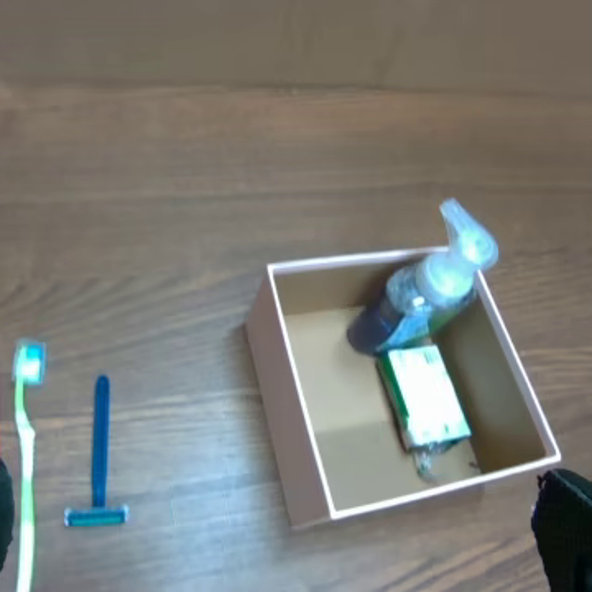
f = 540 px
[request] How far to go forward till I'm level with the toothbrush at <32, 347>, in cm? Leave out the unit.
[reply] 30.3
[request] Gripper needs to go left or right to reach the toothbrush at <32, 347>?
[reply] left
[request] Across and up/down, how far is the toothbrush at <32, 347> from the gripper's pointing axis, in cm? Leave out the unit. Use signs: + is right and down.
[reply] [-20.0, 15.7]
